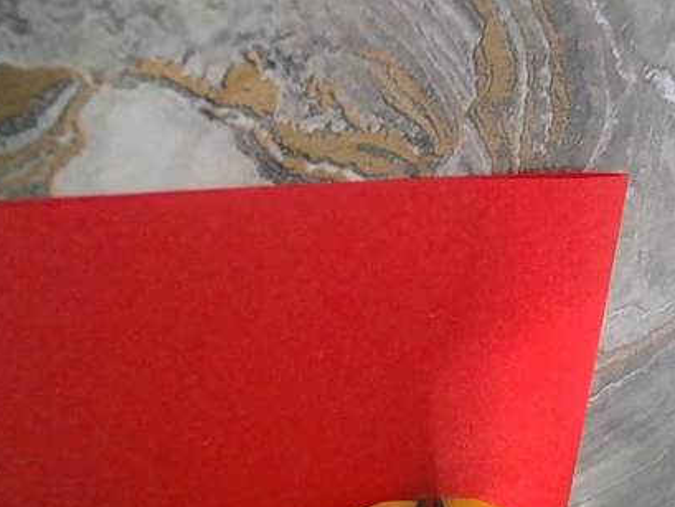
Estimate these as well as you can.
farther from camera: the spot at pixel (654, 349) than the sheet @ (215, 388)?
Yes.
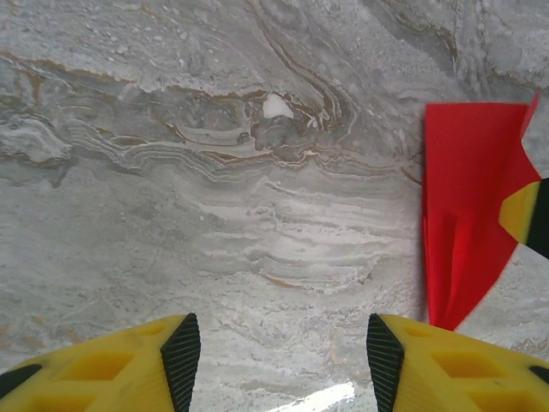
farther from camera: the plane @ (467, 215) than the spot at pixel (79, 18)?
Yes.
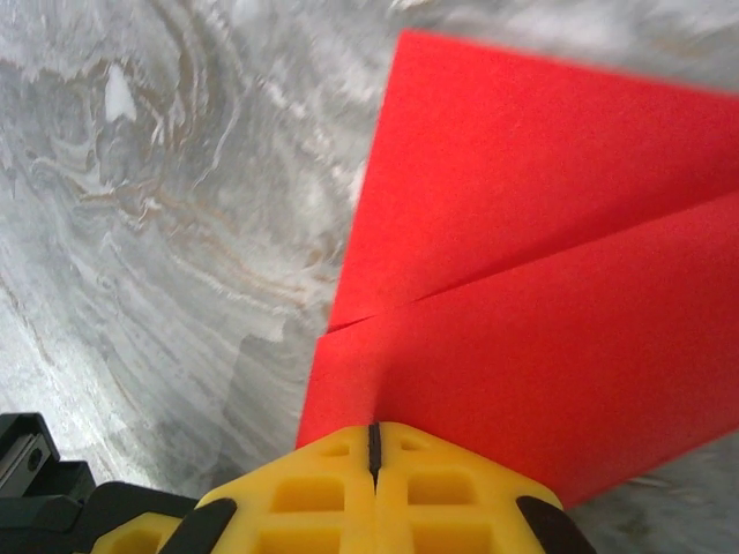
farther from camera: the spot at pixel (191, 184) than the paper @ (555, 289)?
Yes.
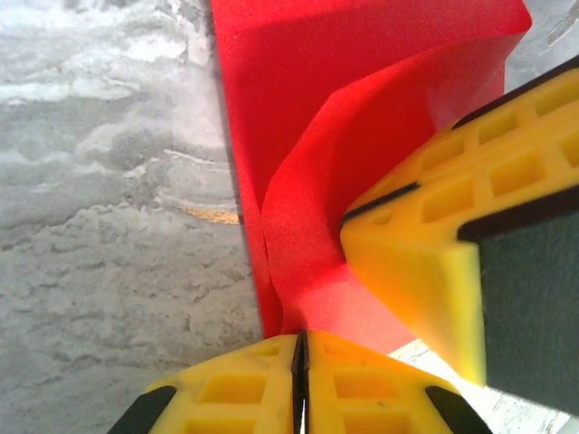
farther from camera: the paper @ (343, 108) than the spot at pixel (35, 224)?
Yes.
